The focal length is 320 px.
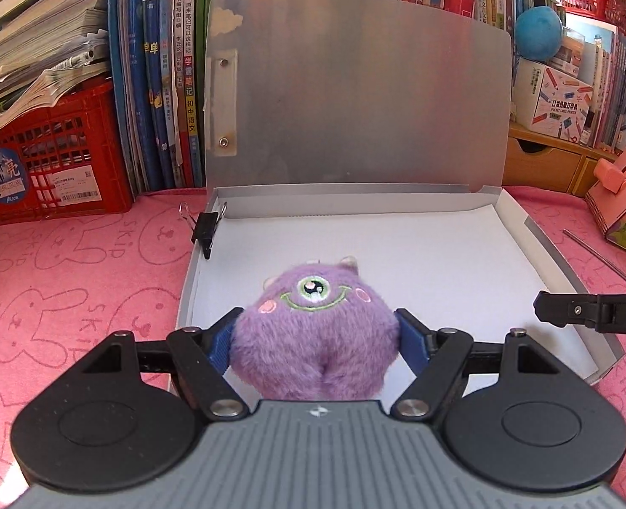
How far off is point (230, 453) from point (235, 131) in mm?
265

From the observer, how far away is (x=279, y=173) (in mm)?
284

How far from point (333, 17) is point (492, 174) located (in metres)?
0.232

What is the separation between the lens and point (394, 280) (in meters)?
0.233

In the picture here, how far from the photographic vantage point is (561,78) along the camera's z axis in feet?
0.868

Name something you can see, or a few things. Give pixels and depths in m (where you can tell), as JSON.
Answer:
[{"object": "black clip", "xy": [205, 229], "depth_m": 0.218}, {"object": "open box", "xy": [574, 279], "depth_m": 0.198}, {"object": "red crate", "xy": [51, 166]}]

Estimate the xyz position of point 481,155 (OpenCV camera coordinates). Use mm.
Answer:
(180, -105, 291)

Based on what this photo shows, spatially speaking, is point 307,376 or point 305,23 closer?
point 307,376

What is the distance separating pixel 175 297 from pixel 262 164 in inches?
5.59

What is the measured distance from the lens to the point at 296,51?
24.1cm

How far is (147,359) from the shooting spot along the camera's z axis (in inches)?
3.41

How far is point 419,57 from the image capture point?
249 mm

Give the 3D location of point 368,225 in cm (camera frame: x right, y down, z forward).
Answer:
(5.0, -2.6, 28.2)

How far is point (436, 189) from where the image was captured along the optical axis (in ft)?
0.943

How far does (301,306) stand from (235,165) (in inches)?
7.54

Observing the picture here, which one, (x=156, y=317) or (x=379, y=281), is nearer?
(x=156, y=317)

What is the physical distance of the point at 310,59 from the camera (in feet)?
0.806

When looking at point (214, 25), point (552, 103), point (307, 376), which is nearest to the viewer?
point (307, 376)
